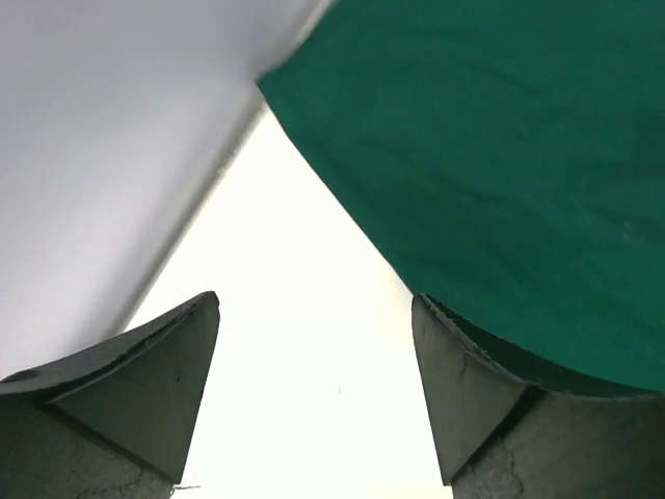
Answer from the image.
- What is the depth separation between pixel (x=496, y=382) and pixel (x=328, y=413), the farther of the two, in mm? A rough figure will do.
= 268
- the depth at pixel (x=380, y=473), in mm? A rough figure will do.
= 338
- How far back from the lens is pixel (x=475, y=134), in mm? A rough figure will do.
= 288
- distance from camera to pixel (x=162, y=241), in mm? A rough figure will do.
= 363
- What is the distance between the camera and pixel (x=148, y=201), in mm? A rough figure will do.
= 332
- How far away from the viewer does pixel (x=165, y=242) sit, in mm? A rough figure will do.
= 364
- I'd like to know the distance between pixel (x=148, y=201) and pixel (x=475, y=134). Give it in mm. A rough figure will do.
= 259
